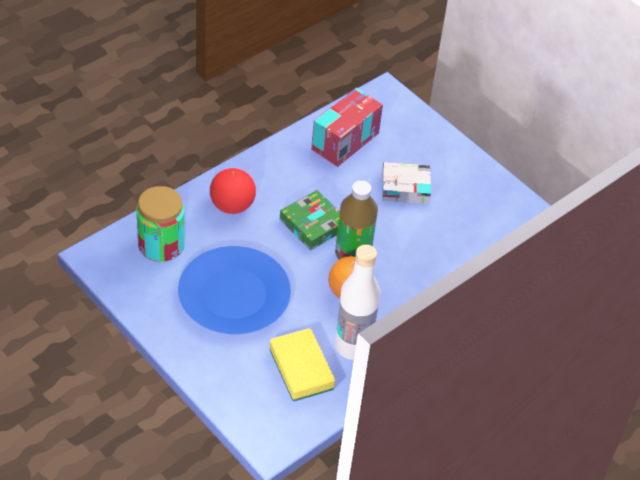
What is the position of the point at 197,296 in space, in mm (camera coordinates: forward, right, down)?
(2252, -200, 92)

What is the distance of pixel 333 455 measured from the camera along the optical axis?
3.151 m

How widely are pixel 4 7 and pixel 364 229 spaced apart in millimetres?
2179

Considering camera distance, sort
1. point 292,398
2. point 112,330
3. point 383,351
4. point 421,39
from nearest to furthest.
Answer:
point 383,351 → point 292,398 → point 112,330 → point 421,39

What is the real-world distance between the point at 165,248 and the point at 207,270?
0.079 m

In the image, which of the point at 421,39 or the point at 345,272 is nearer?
the point at 345,272

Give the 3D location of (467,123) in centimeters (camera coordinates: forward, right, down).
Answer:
(279.2, 29.8, -23.6)

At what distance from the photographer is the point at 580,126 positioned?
8.289ft

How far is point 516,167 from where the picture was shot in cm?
273.5

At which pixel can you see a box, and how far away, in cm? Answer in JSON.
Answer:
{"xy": [346, 127], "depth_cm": 243.3}

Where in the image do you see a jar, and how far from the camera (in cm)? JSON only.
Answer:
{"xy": [160, 224], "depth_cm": 223.1}

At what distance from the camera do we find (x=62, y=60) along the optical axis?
155.14 inches

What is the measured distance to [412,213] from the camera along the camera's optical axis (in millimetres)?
2413

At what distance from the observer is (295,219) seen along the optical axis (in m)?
2.350

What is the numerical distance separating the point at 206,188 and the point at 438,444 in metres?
0.711

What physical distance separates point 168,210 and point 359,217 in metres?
0.309

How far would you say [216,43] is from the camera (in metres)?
3.846

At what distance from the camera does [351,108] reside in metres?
2.465

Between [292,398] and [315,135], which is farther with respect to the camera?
[315,135]
